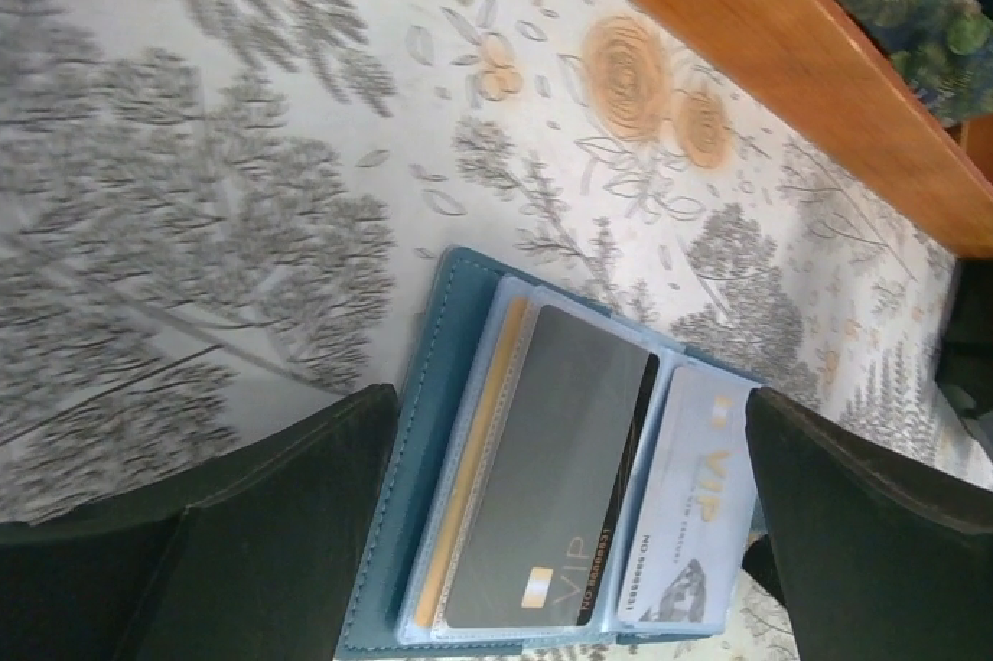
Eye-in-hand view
Measured end to end, the grey card is approximately 84 millimeters.
The camera is separated from the grey card by 169 millimeters.
